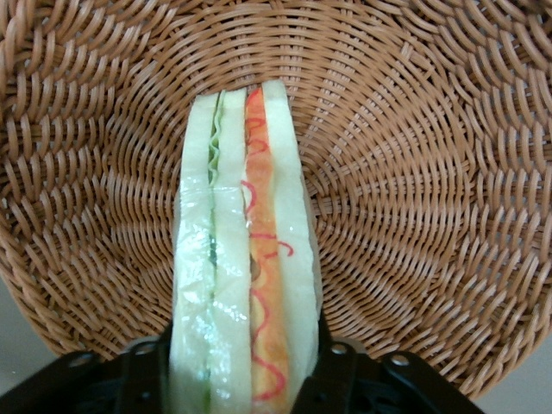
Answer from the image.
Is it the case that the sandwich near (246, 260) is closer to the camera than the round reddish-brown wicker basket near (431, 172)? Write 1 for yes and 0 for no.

1

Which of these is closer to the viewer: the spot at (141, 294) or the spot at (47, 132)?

the spot at (47, 132)

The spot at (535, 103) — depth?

about 15 centimeters

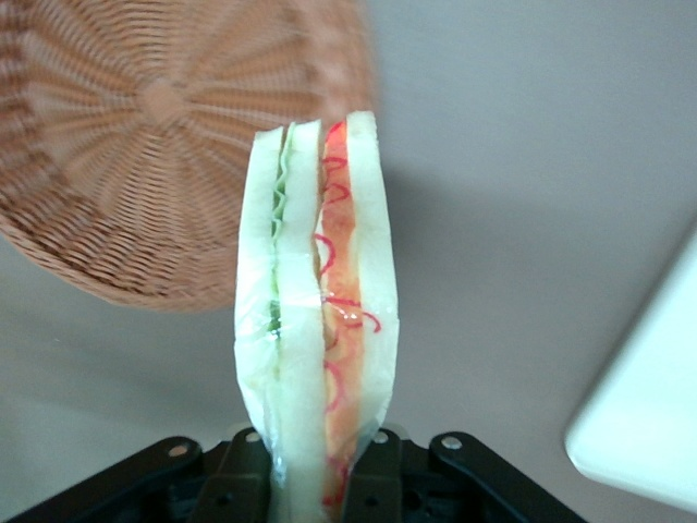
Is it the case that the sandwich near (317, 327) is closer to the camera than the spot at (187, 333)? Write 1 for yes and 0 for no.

1

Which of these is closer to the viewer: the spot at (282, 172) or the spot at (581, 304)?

the spot at (282, 172)

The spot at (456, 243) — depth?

about 33 centimeters

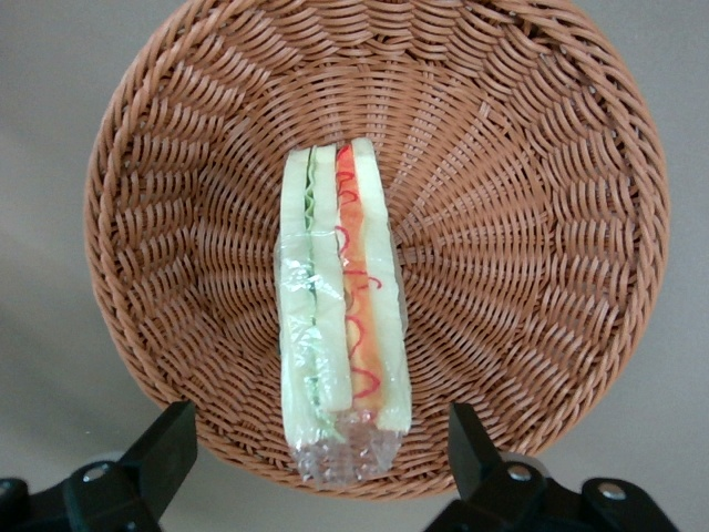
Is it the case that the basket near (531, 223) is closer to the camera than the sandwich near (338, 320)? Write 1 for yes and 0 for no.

0

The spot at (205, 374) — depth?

about 27 centimeters

